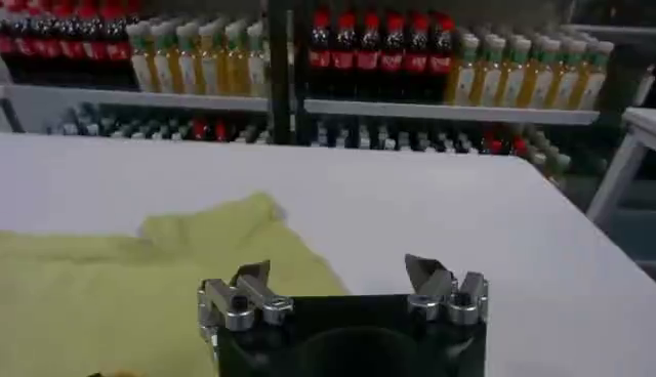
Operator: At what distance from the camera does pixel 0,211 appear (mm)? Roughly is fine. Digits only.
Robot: 410
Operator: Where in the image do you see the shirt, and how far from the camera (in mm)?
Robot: 133,277, 327 mm
